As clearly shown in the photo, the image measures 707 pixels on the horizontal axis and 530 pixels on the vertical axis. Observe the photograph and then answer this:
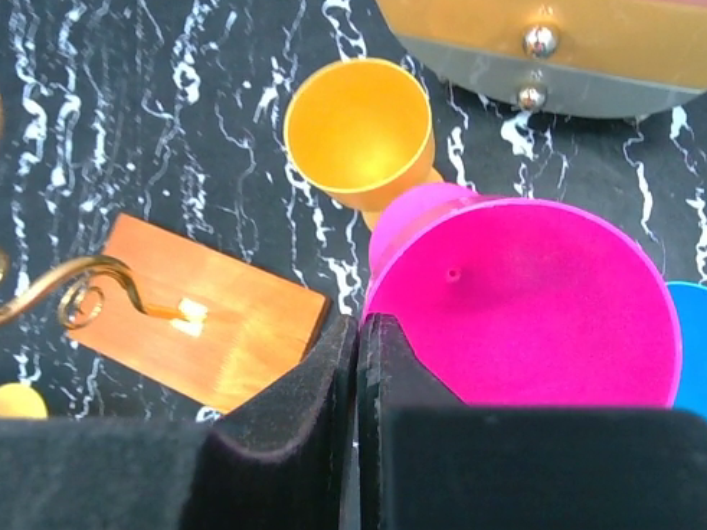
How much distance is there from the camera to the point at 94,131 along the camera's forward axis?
568mm

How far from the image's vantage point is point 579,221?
0.15m

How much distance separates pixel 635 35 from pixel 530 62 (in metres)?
0.08

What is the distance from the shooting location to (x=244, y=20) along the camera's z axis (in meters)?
0.55

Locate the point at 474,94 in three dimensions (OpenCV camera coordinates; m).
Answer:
(0.104, -0.146, 0.476)

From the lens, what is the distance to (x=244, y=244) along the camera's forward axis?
19.99 inches

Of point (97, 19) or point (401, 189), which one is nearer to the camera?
point (401, 189)

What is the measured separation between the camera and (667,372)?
0.15 m

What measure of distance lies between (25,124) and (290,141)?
1.314 feet

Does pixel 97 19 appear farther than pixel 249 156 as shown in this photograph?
Yes

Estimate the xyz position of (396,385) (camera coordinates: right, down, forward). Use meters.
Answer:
(0.007, 0.020, 0.092)

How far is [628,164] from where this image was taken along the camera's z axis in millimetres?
434

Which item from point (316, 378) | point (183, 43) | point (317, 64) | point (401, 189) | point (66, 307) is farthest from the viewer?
point (183, 43)

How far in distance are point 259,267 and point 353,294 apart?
88 millimetres

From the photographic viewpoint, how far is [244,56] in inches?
21.23

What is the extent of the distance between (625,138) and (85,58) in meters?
0.52

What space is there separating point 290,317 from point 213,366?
0.08 meters

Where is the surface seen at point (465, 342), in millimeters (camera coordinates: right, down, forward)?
(39, 27, 195)

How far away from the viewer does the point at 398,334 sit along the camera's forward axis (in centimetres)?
12.3

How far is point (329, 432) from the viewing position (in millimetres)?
71

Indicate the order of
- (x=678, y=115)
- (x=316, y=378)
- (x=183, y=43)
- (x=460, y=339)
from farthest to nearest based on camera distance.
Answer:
(x=183, y=43), (x=678, y=115), (x=460, y=339), (x=316, y=378)

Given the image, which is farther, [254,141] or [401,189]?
[254,141]

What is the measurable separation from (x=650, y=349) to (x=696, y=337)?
16.1 centimetres
